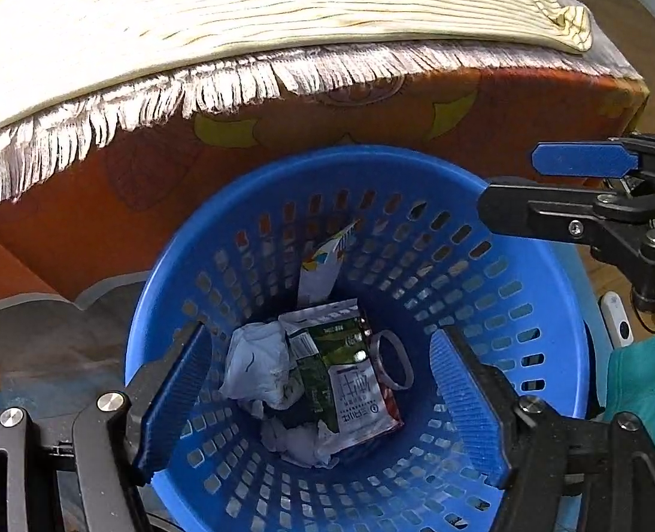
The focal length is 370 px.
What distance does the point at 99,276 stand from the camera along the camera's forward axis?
245 millimetres

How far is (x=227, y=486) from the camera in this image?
18.8 cm

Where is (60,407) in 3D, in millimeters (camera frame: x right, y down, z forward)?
(-315, 179, 334)

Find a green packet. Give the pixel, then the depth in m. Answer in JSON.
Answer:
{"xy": [346, 382], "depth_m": 0.345}

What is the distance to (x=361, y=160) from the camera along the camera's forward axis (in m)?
0.202

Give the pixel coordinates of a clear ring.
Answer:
(394,361)

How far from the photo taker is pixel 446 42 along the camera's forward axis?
18.0cm

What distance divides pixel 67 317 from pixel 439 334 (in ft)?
1.424

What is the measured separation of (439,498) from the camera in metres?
0.216

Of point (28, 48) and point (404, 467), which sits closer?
point (28, 48)

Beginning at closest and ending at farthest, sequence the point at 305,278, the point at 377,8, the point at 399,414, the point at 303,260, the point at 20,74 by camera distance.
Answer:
the point at 20,74, the point at 377,8, the point at 303,260, the point at 305,278, the point at 399,414

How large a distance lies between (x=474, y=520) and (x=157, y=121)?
26.7 centimetres

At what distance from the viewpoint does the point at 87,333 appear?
1.213 ft

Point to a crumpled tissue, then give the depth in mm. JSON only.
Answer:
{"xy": [257, 364], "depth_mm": 327}

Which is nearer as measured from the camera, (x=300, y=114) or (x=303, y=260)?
(x=300, y=114)

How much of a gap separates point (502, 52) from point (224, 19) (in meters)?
0.173

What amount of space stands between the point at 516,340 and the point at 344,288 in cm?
19.9

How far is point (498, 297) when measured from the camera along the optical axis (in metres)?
0.247

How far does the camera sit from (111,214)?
0.181 metres

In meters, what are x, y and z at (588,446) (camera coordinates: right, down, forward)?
(0.060, 0.043, 0.062)
